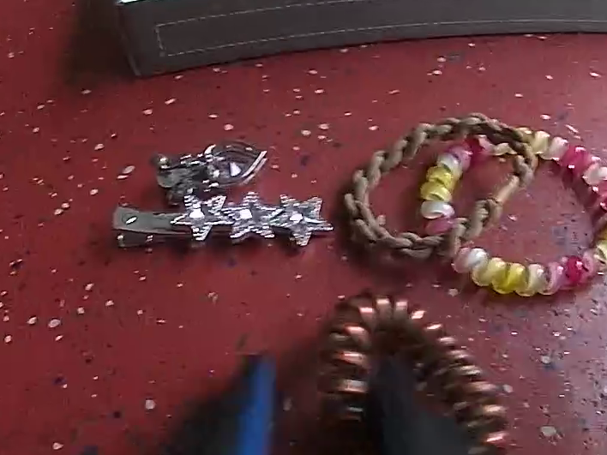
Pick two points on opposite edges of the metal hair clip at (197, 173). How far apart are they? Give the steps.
True size ≈ 3.6 cm
Edges: (157, 182), (265, 159)
Size in the image = √((265 − 157)² + (182 − 159)²) = 110 px
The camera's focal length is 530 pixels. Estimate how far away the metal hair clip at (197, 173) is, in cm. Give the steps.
Depth = focal length × true size / size in the image = 530 × 3.6 / 110 = 17.3 cm
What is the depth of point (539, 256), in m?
0.155
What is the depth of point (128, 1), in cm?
16.9
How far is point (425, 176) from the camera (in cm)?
17.3
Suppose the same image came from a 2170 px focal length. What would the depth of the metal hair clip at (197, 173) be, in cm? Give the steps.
Depth = focal length × true size / size in the image = 2170 × 3.6 / 110 = 71.0 cm
